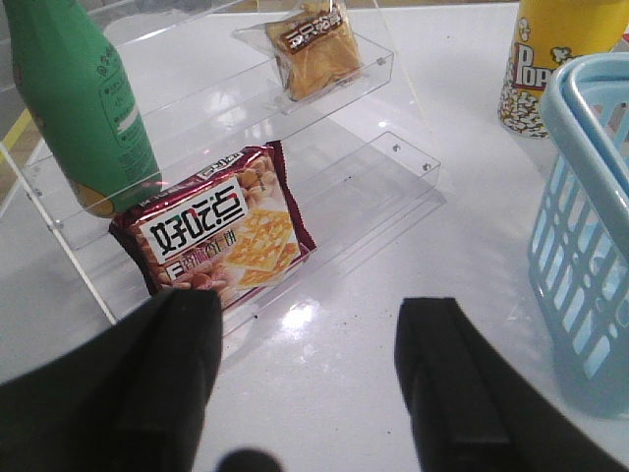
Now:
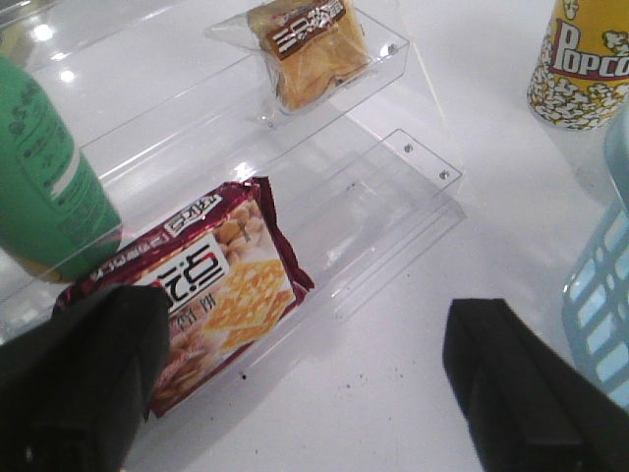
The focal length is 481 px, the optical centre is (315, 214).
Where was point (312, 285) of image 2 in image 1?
[314, 247]
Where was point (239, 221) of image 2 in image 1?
[257, 171]
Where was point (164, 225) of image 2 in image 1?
[197, 174]
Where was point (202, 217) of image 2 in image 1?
[228, 166]
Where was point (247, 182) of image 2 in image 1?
[263, 146]
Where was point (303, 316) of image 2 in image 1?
[307, 272]
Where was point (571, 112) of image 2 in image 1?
[533, 121]
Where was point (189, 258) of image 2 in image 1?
[217, 194]
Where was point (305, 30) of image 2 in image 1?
[310, 33]
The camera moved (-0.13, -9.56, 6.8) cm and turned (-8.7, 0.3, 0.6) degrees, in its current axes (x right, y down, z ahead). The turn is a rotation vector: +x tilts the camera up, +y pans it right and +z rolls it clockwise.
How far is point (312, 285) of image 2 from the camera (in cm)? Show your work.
Match in image 1: (314, 247)
Lens distortion: small
Corrected for the turn = (314, 247) rotated by (8.7, -0.3, -0.6) degrees = (311, 174)
Shift in y = 174 - 285 = -111 px
Pixels from centre = 174 - 214 = -40 px
Depth = (focal length · move down - pixels from centre · move ahead) / shift = (481 · (-9.56) - (-40) · 6.8) / (-111) = (-4598.36 - (-272)) / (-111) = -4326.36 / (-111) = 39.0 cm
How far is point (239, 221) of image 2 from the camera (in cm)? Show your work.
Match in image 1: (257, 171)
Lens distortion: small
Corrected for the turn = (257, 171) rotated by (8.7, -0.3, -0.6) degrees = (252, 96)
Shift in y = 96 - 221 = -125 px
Pixels from centre = 96 - 214 = -118 px
Depth = (focal length · move down - pixels from centre · move ahead) / shift = (481 · (-9.56) - (-118) · 6.8) / (-125) = (-4598.36 - (-802.4)) / (-125) = -3795.96 / (-125) = 30.4 cm
